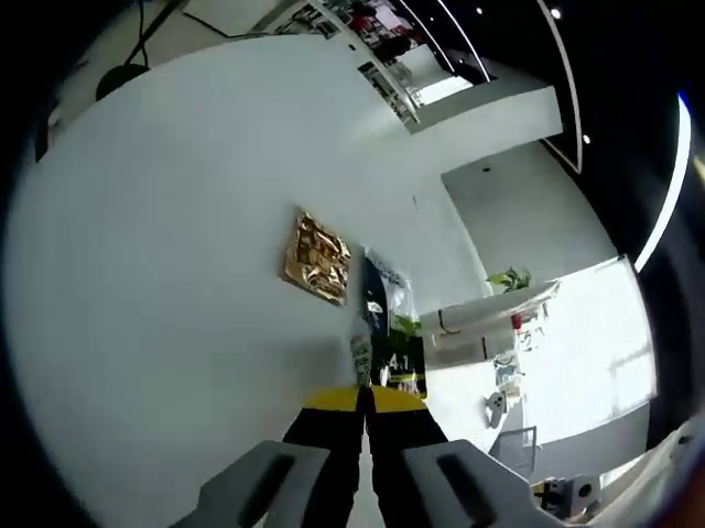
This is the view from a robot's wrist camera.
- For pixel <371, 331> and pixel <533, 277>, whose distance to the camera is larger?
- pixel <533, 277>
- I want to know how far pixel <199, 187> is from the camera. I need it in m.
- ~0.11 m
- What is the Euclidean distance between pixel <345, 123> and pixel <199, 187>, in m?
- ~0.29 m
